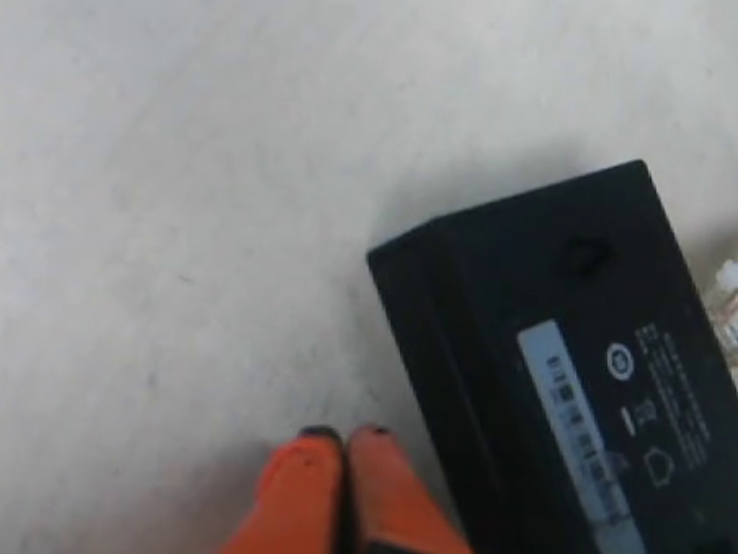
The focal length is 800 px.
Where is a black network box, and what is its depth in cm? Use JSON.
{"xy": [601, 461], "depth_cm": 12.7}
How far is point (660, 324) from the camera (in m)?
0.141
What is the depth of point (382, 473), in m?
0.100
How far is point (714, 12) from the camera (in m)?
0.221
